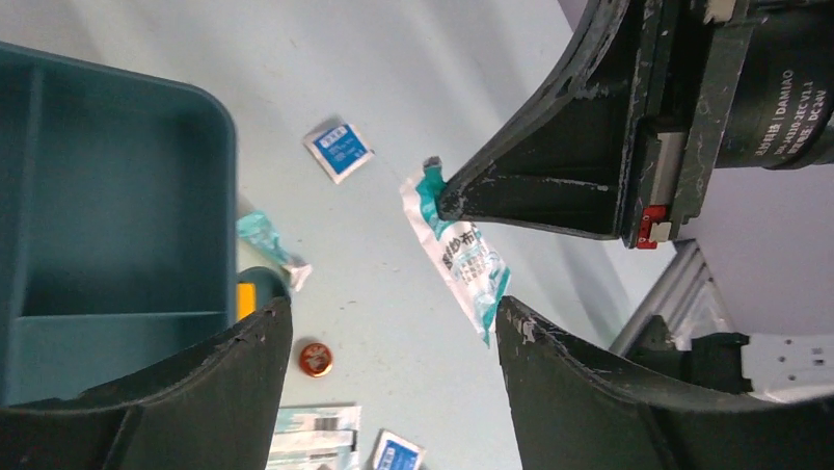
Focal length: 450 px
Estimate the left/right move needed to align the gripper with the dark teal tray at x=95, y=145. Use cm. left by 13.6 cm
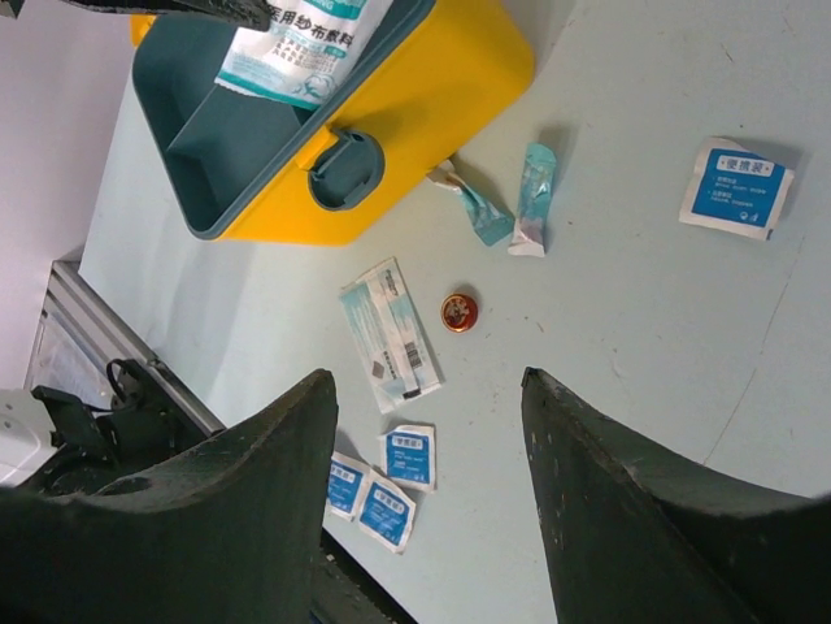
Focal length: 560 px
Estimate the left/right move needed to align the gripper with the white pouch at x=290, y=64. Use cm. left by 6.7 cm
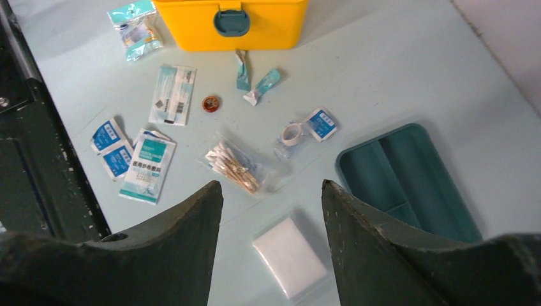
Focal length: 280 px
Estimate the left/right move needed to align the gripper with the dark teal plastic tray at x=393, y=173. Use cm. right by 18.3 cm
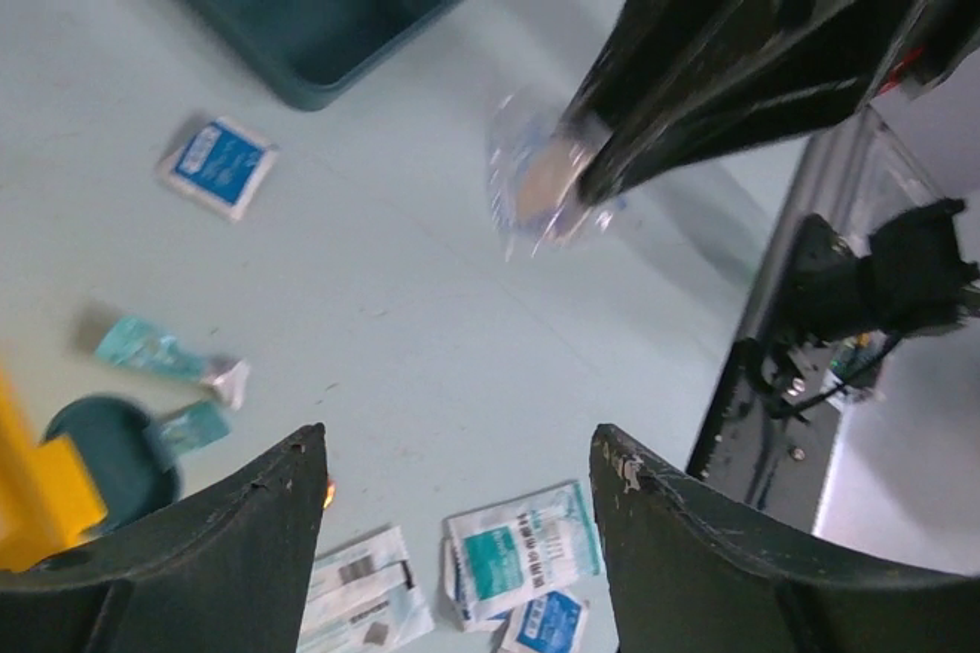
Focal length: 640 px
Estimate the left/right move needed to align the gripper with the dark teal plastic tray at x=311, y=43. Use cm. left by 9.1 cm
